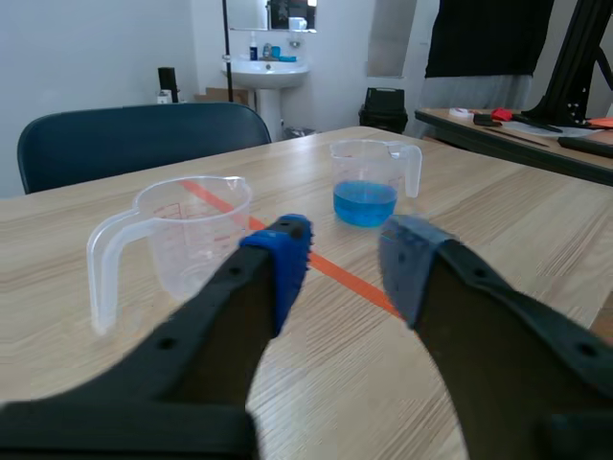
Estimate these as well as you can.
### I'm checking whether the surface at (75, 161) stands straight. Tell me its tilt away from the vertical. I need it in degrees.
32 degrees

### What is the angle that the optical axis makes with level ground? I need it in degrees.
28 degrees

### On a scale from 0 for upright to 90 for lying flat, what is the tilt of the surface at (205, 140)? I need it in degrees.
33 degrees

